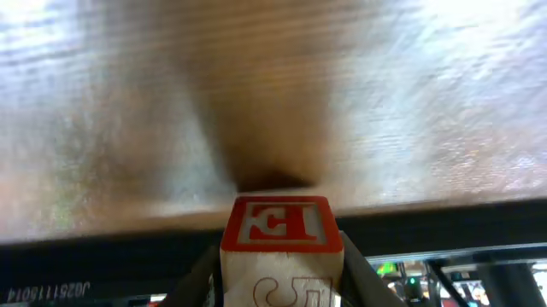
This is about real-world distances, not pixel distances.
<question>Length of the straight line joining pixel column 311, row 257 and pixel column 220, row 276?</question>
<answer>roughly 2.4 cm</answer>
<question>I want to know how far pixel column 311, row 257 is from the camera.</question>
<answer>roughly 6.6 cm</answer>
<question>In this picture, how far from the camera is pixel column 226, row 247?</question>
<answer>roughly 6.6 cm</answer>
